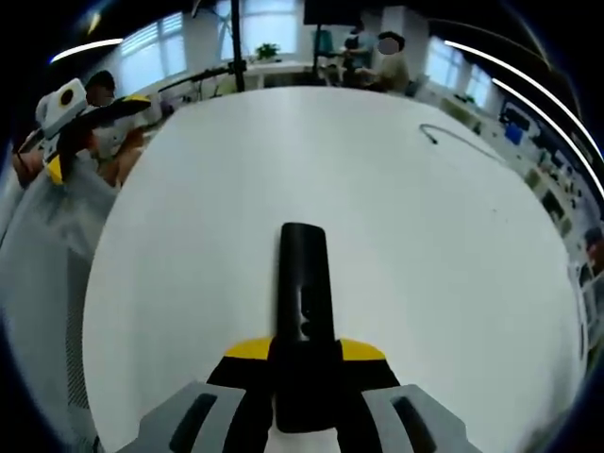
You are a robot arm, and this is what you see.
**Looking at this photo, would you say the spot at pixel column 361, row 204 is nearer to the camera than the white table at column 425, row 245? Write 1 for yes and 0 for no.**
0

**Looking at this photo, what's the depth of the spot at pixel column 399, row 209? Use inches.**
Roughly 7.8 in.

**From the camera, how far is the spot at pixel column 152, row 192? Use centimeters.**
Roughly 21.0 cm.

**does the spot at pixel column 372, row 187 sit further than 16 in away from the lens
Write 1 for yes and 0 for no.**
0

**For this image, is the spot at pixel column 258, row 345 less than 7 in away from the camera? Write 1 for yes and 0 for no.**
1

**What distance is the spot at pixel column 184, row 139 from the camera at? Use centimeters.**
Roughly 30.3 cm.

